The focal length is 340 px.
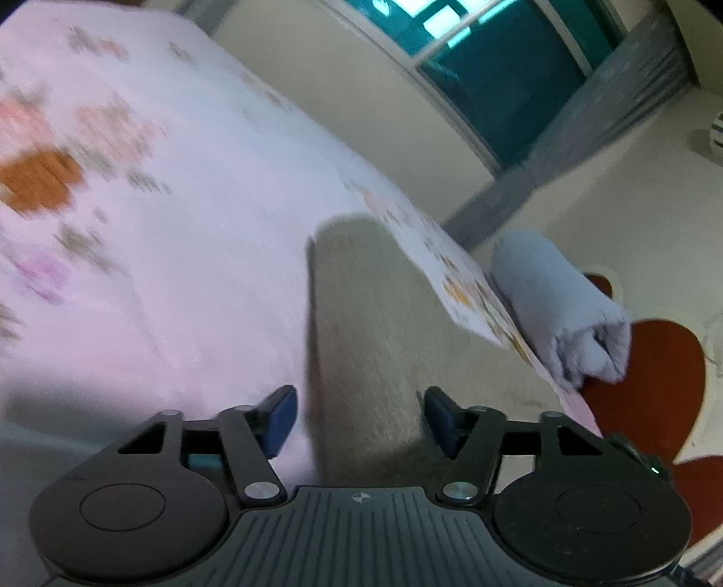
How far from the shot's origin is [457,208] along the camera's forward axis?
5.769ft

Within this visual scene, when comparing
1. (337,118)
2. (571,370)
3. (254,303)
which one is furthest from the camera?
(337,118)

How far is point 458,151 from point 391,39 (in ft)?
2.22

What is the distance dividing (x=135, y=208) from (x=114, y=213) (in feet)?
0.06

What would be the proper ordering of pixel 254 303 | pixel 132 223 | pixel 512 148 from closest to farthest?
1. pixel 132 223
2. pixel 254 303
3. pixel 512 148

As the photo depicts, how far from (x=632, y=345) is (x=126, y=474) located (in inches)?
61.09

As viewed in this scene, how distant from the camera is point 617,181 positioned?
151.2 cm

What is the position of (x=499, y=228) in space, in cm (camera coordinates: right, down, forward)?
(79.9, -50.8, 179.6)

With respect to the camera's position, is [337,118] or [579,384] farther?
[337,118]

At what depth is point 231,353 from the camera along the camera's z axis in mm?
155

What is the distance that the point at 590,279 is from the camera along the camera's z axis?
1.39 m

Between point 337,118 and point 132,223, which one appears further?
point 337,118

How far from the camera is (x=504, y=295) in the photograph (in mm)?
1149

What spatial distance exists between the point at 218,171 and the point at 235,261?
117mm

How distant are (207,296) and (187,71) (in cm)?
48.5

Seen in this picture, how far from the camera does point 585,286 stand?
37.17 inches

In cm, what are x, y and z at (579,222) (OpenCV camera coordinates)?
(129.7, -56.2, 165.8)

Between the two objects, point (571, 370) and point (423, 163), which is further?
point (423, 163)

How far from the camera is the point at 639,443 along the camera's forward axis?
88.0 centimetres

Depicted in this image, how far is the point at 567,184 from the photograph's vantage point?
168.2 cm

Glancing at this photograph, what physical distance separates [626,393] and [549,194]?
4.149ft

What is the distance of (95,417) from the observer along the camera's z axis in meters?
0.08

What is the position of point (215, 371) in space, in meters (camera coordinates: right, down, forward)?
(-0.065, 0.024, 0.140)
